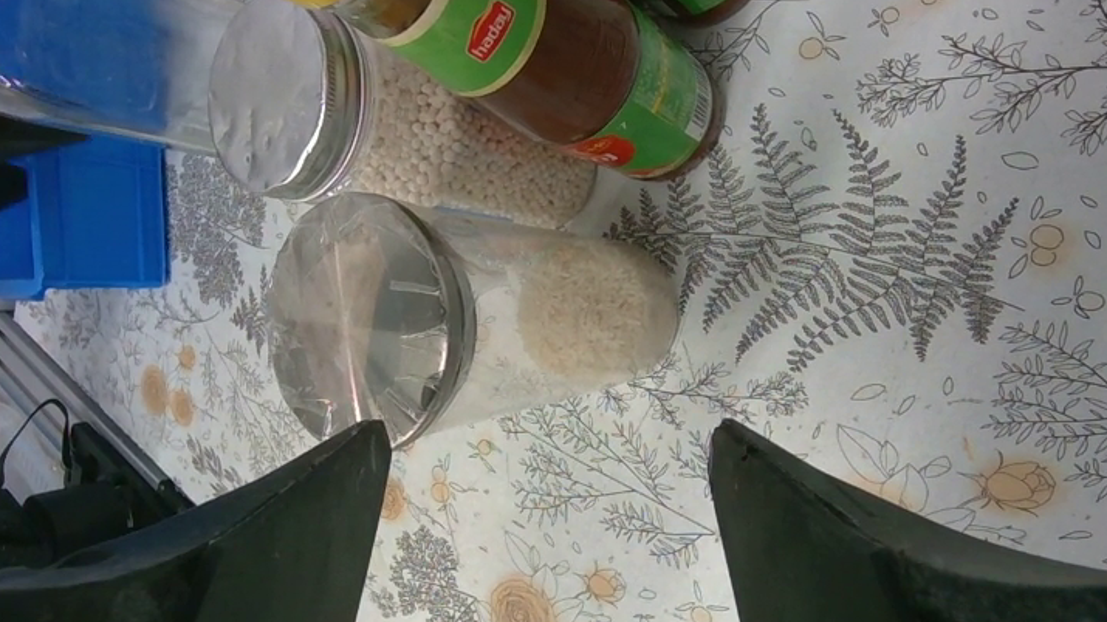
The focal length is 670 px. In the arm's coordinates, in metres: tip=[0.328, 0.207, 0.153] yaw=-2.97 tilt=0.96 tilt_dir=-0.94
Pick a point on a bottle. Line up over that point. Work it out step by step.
Bottle: at (527, 36)
Where the gripper would land: (743, 374)
Gap right in the picture ≈ -0.017 m
Gap up in the picture ≈ 0.095 m
Picture right, in the arm's axes = (cos(yaw), sin(yaw)) = (cos(-2.97), sin(-2.97)) = (-0.985, -0.171)
Picture up, in the arm's axes = (-sin(yaw), cos(yaw)) = (0.171, -0.985)
Move = gap right × picture right + gap up × picture up = -0.017 × (-0.985, -0.171) + 0.095 × (0.171, -0.985) = (0.033, -0.091) m
New position = tip + move = (0.328, 0.207) + (0.033, -0.091) = (0.361, 0.116) m
Length of the move = √(0.033² + (-0.091)²) = 0.097 m
Already lined up (within 0.02 m)? 0.097 ≥ 0.02, so no
